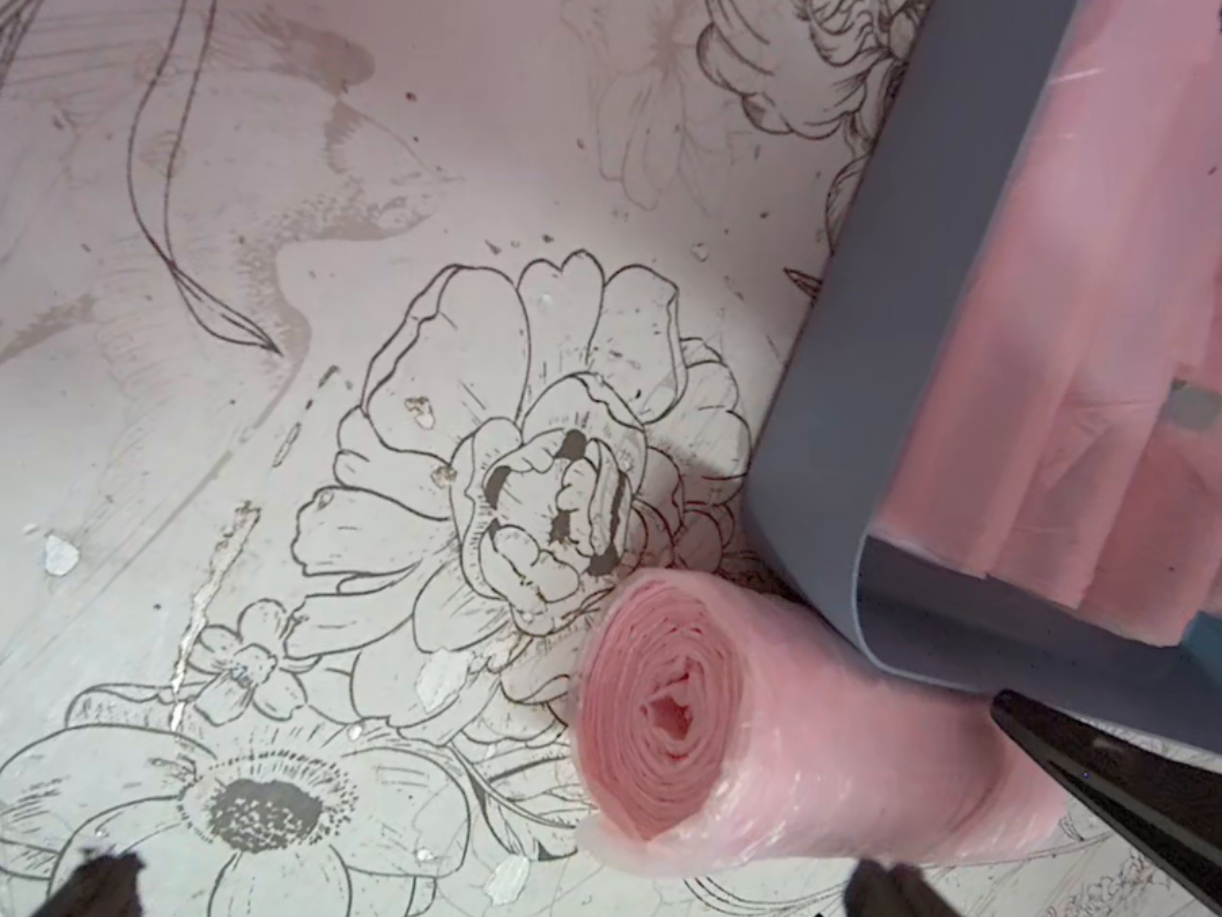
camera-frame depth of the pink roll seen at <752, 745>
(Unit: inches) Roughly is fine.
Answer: around 7 inches
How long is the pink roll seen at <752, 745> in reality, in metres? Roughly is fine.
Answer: around 0.10 metres
